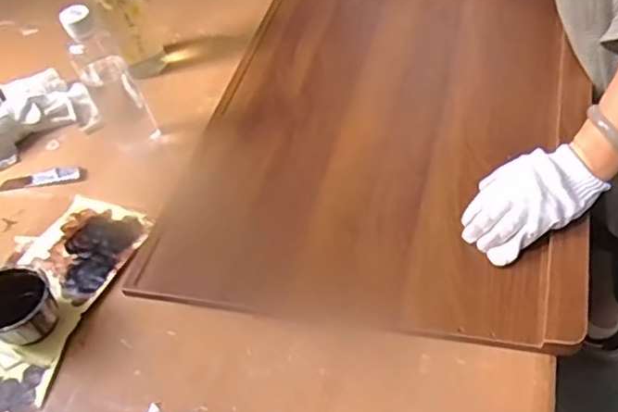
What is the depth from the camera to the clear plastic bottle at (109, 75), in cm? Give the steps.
Opposite edges: (69, 4), (136, 146)
True size across the line of sight ≈ 19.1 cm
Size in the image = √((136 - 69)² + (146 - 4)²) = 157 px
Focal length ≈ 620 px
Depth = focal length × true size / size in the image = 620 × 19.1 / 157 = 75.4 cm
